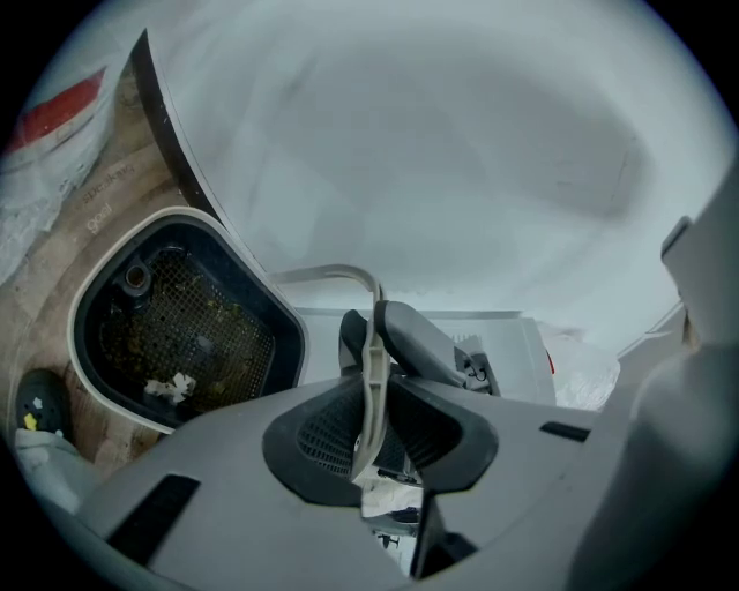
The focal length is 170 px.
Q: So how far away from us is the point at (x=234, y=157) in this picture, in cm? Round it. Digits only.
A: 21
Q: i need the depth for the point at (x=438, y=366)
(in cm) Round it. Digits only.
A: 9
Q: Which is nearest the camera out of the point at (x=516, y=269) and the point at (x=438, y=298)?
A: point at (x=516, y=269)
Q: Depth comparison between the point at (x=371, y=353) and the point at (x=374, y=139): which is farther?
A: point at (x=374, y=139)
